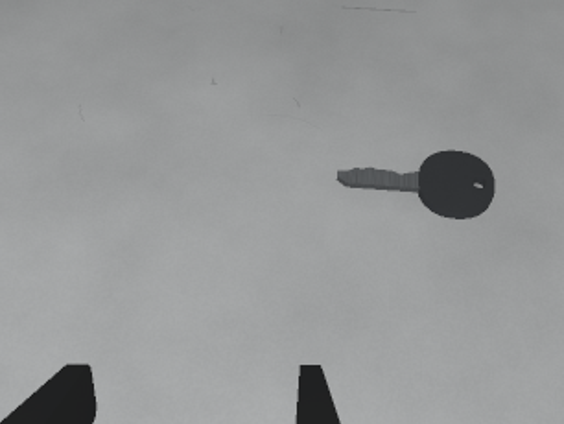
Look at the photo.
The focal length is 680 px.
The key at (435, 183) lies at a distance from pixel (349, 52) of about 6 centimetres.
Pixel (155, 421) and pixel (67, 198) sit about 7 centimetres from each other.
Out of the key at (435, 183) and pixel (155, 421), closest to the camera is pixel (155, 421).
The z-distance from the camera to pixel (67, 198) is 20 centimetres.
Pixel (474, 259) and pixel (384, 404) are 5 centimetres apart.
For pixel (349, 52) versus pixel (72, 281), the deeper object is pixel (349, 52).
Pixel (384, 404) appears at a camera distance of 17 centimetres.
